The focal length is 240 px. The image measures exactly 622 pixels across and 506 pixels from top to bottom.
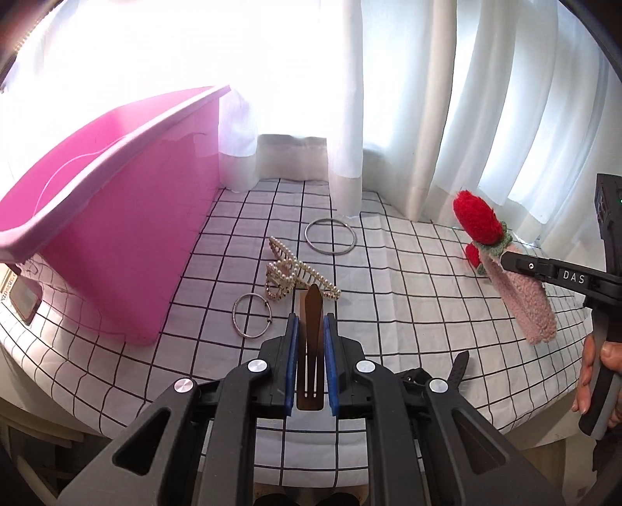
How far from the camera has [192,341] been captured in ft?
0.709

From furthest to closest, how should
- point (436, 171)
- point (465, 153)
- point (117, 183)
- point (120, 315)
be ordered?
point (436, 171) → point (465, 153) → point (120, 315) → point (117, 183)

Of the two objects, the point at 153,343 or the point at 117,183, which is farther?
the point at 153,343

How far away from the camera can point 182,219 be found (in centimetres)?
24.7

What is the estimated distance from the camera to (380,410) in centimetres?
5.8

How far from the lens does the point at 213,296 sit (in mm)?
256

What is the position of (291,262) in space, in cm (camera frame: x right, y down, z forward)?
(-2.2, 0.2, 26.2)

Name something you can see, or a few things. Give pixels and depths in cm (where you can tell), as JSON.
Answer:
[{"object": "smaller hoop", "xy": [252, 315]}, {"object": "large silver ring", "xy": [330, 236]}, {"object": "table", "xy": [408, 280], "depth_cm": 30.1}, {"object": "pink bin", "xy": [116, 218], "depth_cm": 12.2}, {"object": "brown hair clip", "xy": [312, 323], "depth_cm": 11.5}]

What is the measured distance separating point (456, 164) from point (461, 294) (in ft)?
0.661

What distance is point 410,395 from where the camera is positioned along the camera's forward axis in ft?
0.225

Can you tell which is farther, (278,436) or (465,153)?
(465,153)

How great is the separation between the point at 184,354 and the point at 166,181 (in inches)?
6.76

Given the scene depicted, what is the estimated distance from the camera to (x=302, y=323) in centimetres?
11.6

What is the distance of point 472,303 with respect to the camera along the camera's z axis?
0.286 meters

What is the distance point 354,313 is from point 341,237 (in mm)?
123

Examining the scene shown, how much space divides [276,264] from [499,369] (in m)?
0.320

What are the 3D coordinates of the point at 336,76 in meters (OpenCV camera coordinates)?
(0.029, -0.221, 0.224)

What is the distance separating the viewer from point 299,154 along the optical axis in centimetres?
40.0
